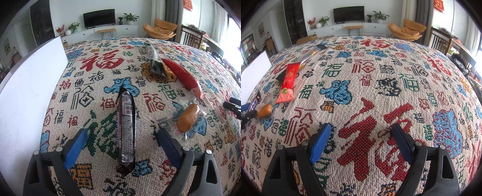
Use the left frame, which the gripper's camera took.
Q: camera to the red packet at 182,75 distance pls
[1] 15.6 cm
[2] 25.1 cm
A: [1] 15.6 cm
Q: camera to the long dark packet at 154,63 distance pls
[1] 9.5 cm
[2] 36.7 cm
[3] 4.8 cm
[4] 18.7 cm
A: [4] 18.7 cm
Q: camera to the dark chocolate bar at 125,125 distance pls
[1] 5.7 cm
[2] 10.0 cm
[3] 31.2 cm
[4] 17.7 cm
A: [2] 10.0 cm
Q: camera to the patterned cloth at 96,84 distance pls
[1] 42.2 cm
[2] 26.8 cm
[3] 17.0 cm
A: [3] 17.0 cm
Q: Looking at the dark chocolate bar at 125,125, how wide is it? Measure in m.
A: 0.019 m
